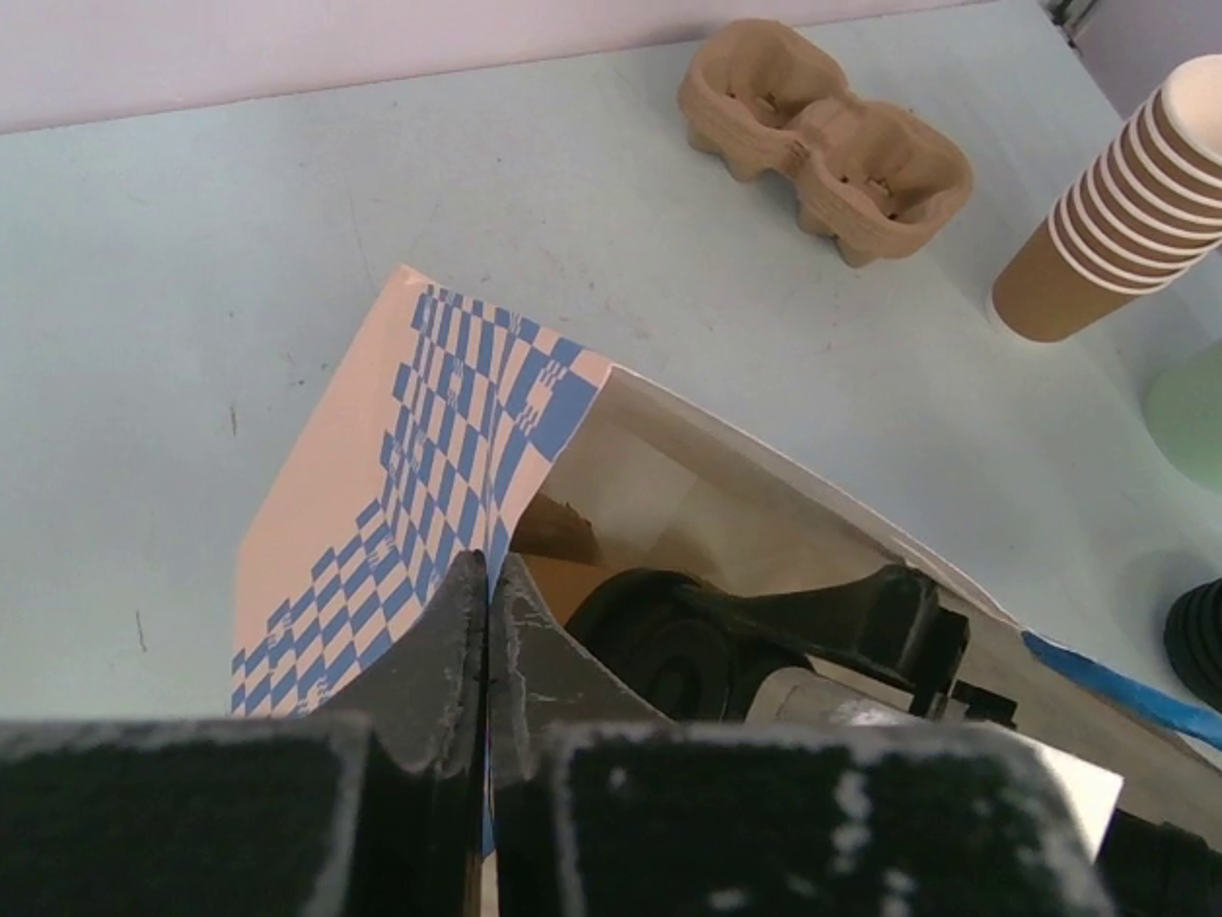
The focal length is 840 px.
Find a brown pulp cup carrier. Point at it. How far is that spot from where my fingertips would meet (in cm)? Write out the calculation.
Where the fingertips would meet: at (489, 570), depth ≈ 14.9 cm
Brown pulp cup carrier: at (777, 115), depth ≈ 64.1 cm
Ahead = object depth − fingertip depth = 64.1 − 14.9 = 49.2 cm
Right of the fingertips ≈ 21.6 cm
Down from the fingertips ≈ -29.1 cm
Straight-line distance = √(ahead² + right² + down²) = √(49.2² + 21.6² + (-29.1)²) = 61.1 cm
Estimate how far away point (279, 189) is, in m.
0.605
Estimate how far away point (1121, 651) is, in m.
0.531
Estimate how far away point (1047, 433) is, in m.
0.589
